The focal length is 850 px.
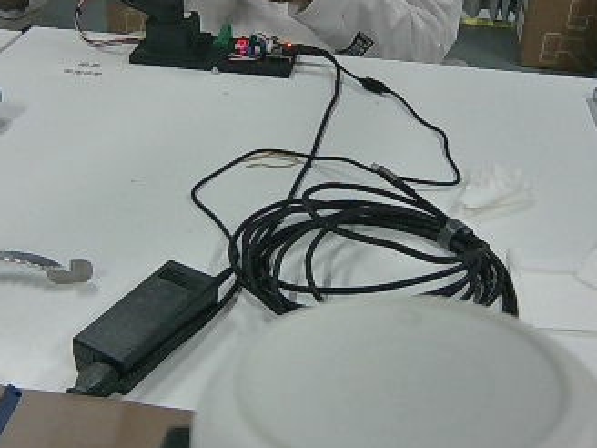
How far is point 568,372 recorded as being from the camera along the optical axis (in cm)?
12.5

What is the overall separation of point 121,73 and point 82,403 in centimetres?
61.2

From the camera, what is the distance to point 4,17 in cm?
141.6

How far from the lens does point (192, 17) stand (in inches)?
40.84

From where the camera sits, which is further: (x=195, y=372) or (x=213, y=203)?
(x=213, y=203)

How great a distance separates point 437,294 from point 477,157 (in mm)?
264

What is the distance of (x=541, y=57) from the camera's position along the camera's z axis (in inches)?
114.46

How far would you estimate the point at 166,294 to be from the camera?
0.619 metres

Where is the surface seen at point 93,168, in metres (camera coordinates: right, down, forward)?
(-0.197, -0.054, 0.820)

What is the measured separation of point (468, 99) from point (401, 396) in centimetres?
89.8

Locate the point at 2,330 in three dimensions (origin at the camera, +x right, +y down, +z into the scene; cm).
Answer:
(-21.3, 7.6, 62.6)

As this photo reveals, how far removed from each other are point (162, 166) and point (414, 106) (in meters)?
0.304

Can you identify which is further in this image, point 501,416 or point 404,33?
point 404,33

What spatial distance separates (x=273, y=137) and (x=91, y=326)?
1.177 ft

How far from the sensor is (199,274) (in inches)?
25.20

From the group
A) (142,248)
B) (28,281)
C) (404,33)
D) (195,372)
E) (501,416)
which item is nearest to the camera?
(501,416)

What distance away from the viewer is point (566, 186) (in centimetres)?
82.0

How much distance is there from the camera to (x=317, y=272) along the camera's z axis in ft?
2.257

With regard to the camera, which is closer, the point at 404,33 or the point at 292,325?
the point at 292,325

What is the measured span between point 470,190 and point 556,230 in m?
0.089

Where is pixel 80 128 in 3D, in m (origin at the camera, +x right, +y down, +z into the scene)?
(-0.227, -0.100, 0.886)

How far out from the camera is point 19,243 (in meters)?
0.713

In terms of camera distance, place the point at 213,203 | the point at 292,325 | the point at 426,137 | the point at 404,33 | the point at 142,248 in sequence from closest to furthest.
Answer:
the point at 292,325 → the point at 142,248 → the point at 213,203 → the point at 426,137 → the point at 404,33
